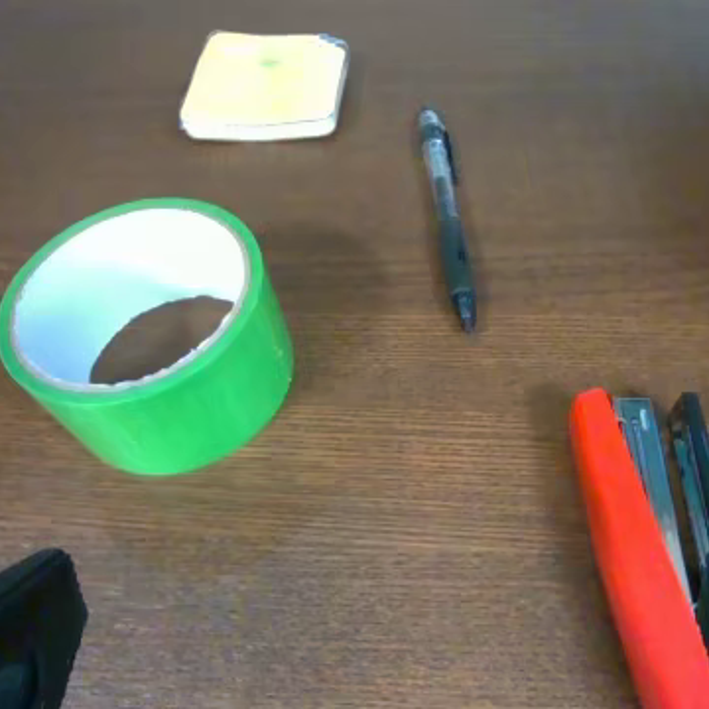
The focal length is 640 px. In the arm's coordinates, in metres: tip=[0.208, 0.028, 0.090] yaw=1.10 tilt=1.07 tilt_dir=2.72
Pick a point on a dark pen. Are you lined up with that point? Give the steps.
Dark pen: at (434, 138)
Going straight down, the gripper lands at: (426, 689)
Error right in the picture ≈ 0.008 m
Error up in the picture ≈ 0.241 m
Picture right, in the arm's axes = (cos(yaw), sin(yaw)) = (cos(1.10), sin(1.10)) = (0.454, 0.891)
Picture up, in the arm's axes = (-sin(yaw), cos(yaw)) = (-0.891, 0.454)
Move = error right · picture right + error up · picture up = 0.008 · (0.454, 0.891) + 0.241 · (-0.891, 0.454) = (-0.211, 0.117) m
Goal = tip + move = (0.208, 0.028) + (-0.211, 0.117) = (-0.003, 0.145) m
Length of the move = √((-0.211)² + 0.117²) = 0.241 m
Lined up (within 0.02 m)? 0.241 ≥ 0.02, so no
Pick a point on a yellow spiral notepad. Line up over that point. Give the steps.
Yellow spiral notepad: at (268, 79)
Going straight down, the gripper lands at: (426, 689)
Error right in the picture ≈ -0.081 m
Error up in the picture ≈ 0.296 m
Picture right, in the arm's axes = (cos(yaw), sin(yaw)) = (cos(1.10), sin(1.10)) = (0.454, 0.891)
Picture up, in the arm's axes = (-sin(yaw), cos(yaw)) = (-0.891, 0.454)
Move = error right · picture right + error up · picture up = -0.081 · (0.454, 0.891) + 0.296 · (-0.891, 0.454) = (-0.301, 0.062) m
Goal = tip + move = (0.208, 0.028) + (-0.301, 0.062) = (-0.093, 0.090) m
Length of the move = √((-0.301)² + 0.062²) = 0.307 m
Lined up to begin with (within 0.02 m)? 0.307 ≥ 0.02, so no
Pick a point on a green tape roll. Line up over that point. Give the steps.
Green tape roll: at (158, 253)
Going straight down, the gripper lands at: (426, 689)
Error right in the picture ≈ -0.100 m
Error up in the picture ≈ 0.146 m
Picture right, in the arm's axes = (cos(yaw), sin(yaw)) = (cos(1.10), sin(1.10)) = (0.454, 0.891)
Picture up, in the arm's axes = (-sin(yaw), cos(yaw)) = (-0.891, 0.454)
Move = error right · picture right + error up · picture up = -0.100 · (0.454, 0.891) + 0.146 · (-0.891, 0.454) = (-0.175, -0.023) m
Goal = tip + move = (0.208, 0.028) + (-0.175, -0.023) = (0.033, 0.005) m
Length of the move = √((-0.175)² + (-0.023)²) = 0.177 m
Lined up to begin with (within 0.02 m)? 0.177 ≥ 0.02, so no
